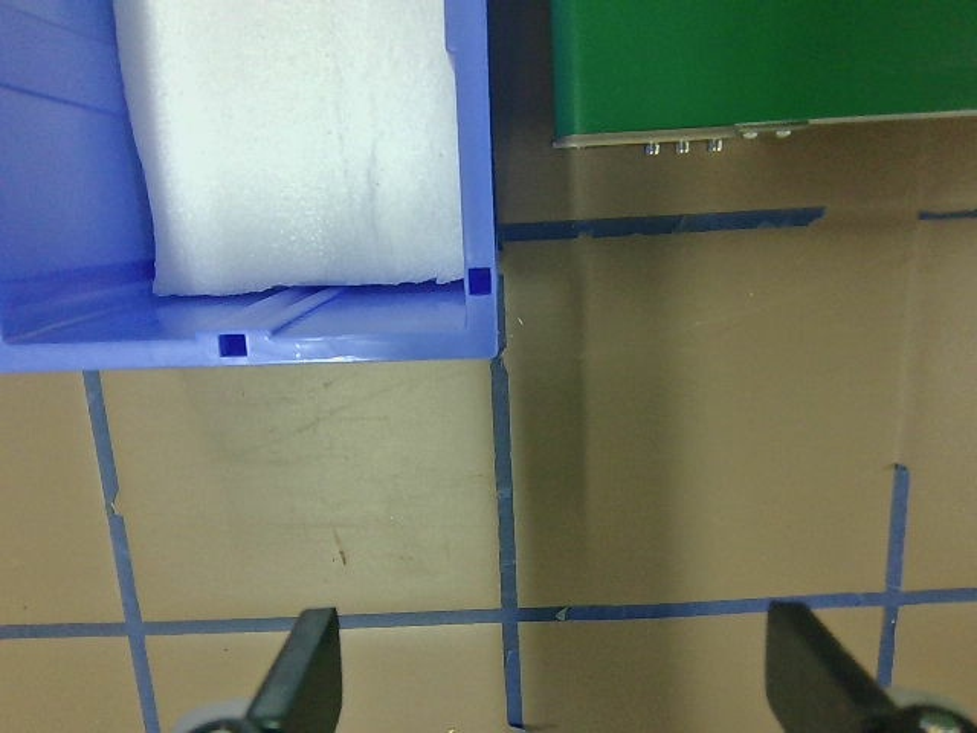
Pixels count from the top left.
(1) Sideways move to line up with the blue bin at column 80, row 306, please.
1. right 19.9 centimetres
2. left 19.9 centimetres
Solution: 2
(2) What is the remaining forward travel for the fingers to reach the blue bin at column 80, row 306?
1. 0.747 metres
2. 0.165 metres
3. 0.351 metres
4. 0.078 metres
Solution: 2
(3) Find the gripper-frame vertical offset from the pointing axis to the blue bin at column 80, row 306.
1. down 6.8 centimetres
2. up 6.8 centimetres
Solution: 2
